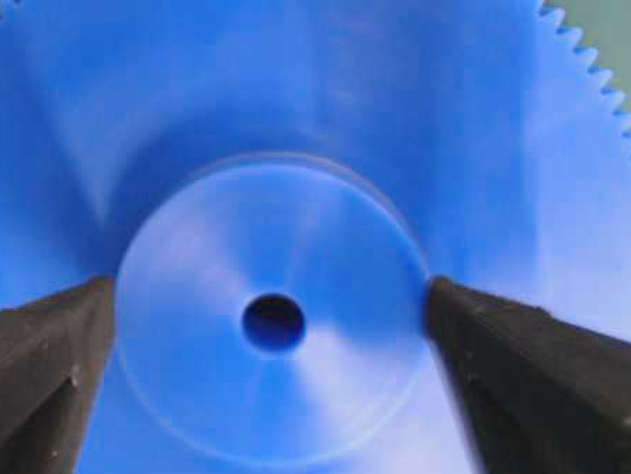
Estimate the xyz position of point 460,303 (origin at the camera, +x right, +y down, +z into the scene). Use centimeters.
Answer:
(2.3, 1.1, 14.5)

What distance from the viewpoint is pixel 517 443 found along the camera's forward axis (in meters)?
0.13

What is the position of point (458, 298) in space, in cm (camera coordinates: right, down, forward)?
(2.3, 1.0, 14.6)

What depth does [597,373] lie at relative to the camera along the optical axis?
10.7cm

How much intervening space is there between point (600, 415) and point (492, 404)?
0.149 ft

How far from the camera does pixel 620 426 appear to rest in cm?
9.1

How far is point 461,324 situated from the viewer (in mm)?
144

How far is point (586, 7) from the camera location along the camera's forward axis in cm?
16.7

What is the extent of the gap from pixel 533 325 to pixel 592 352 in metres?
0.01

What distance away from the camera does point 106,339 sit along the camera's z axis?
0.16 metres

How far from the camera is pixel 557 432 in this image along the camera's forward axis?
10.5cm

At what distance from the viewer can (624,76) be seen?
170 mm

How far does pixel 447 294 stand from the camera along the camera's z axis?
0.500 feet

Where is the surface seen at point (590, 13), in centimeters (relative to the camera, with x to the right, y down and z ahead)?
(5.1, -4.1, 16.7)
